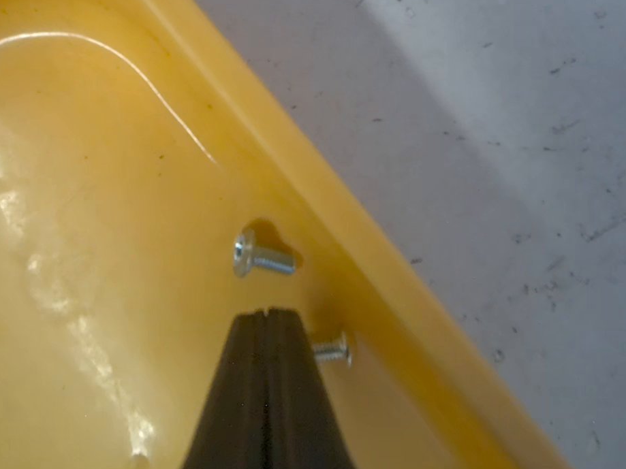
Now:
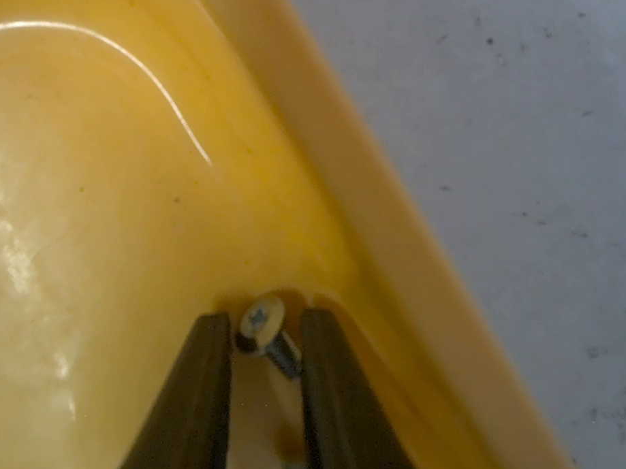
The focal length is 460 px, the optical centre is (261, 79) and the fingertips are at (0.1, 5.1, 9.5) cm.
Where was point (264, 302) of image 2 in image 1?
[244, 232]
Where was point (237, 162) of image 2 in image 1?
[202, 120]
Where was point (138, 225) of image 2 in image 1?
[139, 178]
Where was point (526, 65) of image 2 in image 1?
[432, 14]
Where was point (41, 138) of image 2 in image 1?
[51, 122]
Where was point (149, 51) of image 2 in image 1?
[125, 44]
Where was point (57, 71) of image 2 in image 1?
[57, 69]
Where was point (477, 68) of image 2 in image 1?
[392, 21]
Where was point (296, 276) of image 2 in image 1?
[263, 207]
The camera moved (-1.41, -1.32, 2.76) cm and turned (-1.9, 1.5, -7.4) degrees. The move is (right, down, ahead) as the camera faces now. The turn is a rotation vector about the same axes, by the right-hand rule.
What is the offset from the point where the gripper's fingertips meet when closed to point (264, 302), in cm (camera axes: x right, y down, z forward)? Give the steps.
Same point in image 1: (244, 232)
Lens distortion: small
Without the rotation = (244, 232) rotated by (1.9, -1.5, 7.4) degrees = (214, 211)
Shift in y = 211 − 302 = -91 px
Pixels from centre = 211 − 79 = 132 px
Depth = (focal length × move down − pixels from centre × move ahead) ÷ shift = (460 × (-1.32) − 132 × 2.76) ÷ (-91) = (-607.2 − 364.32) ÷ (-91) = -971.52 ÷ (-91) = 10.7 cm
Right of the camera ≈ 0.1 cm
Down from the camera ≈ 4.9 cm
From the fingertips = (right, down, depth) − fingertips = (0.1, 4.9, 10.7) − (0.1, 5.1, 9.5) = (0.0, -0.2, 1.2) cm
Between the fingers? maybe
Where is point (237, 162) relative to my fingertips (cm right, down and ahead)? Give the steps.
Same point in image 1: (202, 120)
Lens distortion: small
Without the rotation = (202, 120) rotated by (1.9, -1.5, 7.4) degrees = (186, 96)
Shift in y = 96 − 162 = -66 px
Pixels from centre = 96 − 79 = 17 px
Depth = (focal length × move down − pixels from centre × move ahead) ÷ shift = (460 × (-1.32) − 17 × 2.76) ÷ (-66) = (-607.2 − 46.92) ÷ (-66) = -654.12 ÷ (-66) = 9.9 cm
Right of the camera = (x − centre x) × depth ÷ focal length = (237 − 261) × 9.9 ÷ 460 = -0.5 cm
Down from the camera = (y − centre y) × depth ÷ focal length = (162 − 79) × 9.9 ÷ 460 = 1.8 cm
From the fingertips = (right, down, depth) − fingertips = (-0.5, 1.8, 9.9) − (0.1, 5.1, 9.5) = (-0.6, -3.3, 0.4) cm
Between the fingers? no
